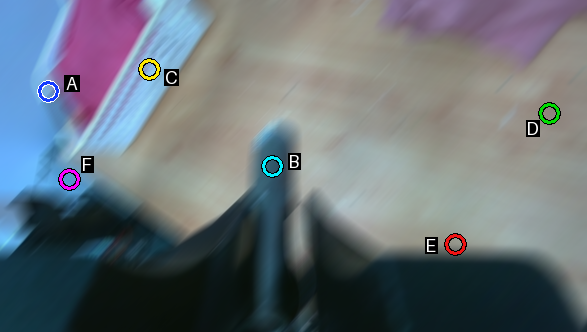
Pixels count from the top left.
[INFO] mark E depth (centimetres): 26.6
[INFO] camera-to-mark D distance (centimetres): 23.6
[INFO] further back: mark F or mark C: mark F
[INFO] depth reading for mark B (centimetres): 13.2
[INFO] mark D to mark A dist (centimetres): 67.3
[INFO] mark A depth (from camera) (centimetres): 49.5
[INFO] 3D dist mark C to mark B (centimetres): 36.7
